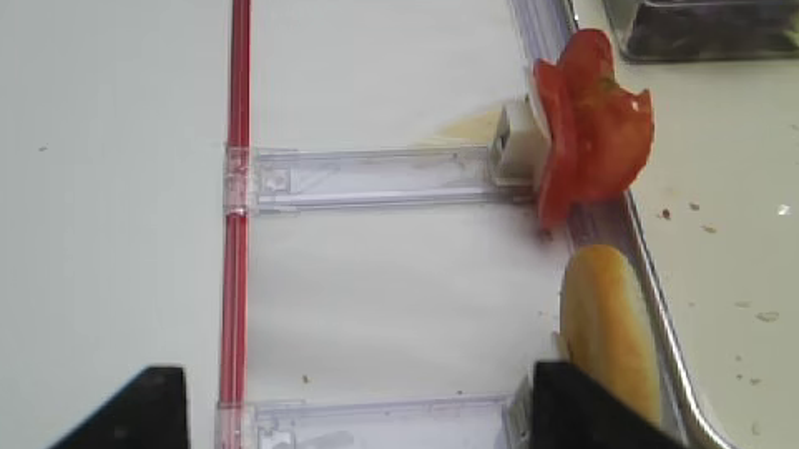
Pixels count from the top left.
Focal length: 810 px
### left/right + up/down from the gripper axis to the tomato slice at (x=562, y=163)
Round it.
right 9 centimeters and down 3 centimeters

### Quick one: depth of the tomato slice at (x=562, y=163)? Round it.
about 35 centimeters

